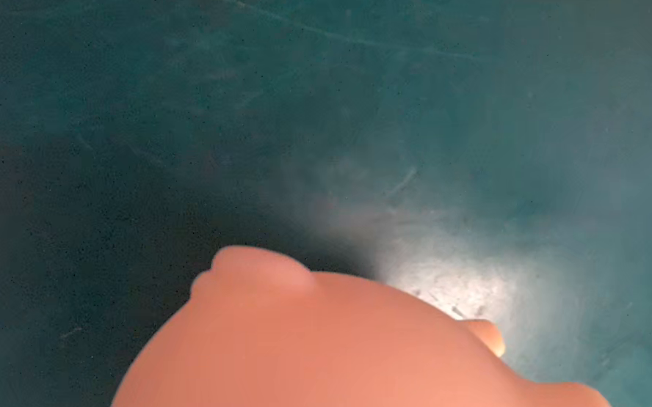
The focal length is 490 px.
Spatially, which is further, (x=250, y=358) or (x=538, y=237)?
(x=538, y=237)

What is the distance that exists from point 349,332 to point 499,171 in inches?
4.40

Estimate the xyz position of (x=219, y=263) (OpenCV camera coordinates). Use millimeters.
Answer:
(-23, 13, 107)

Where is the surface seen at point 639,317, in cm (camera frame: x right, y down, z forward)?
(13.9, 4.8, 21.4)

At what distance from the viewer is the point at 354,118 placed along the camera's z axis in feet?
0.525

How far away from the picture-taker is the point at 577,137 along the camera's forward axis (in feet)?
0.621

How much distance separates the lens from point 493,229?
0.183 meters

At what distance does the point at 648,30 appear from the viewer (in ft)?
0.633

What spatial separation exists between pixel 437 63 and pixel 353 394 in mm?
115

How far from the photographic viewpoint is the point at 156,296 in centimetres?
14.6

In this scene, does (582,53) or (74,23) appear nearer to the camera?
(74,23)

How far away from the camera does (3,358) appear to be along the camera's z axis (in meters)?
0.134

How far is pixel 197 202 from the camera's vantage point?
14.7 centimetres

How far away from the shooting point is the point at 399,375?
0.276 feet

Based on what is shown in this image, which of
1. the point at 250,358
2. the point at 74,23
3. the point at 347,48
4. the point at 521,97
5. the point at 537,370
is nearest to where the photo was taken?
the point at 250,358

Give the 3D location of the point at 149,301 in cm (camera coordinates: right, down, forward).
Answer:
(-5.3, 2.8, 14.5)

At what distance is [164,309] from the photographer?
0.147 m

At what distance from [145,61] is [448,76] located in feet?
0.302

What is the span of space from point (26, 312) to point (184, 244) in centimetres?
4.7

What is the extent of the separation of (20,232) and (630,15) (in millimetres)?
209

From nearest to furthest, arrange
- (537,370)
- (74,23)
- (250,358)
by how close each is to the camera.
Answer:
(250,358) → (74,23) → (537,370)

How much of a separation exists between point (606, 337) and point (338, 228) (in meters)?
0.136

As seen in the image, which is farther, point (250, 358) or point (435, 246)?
point (435, 246)
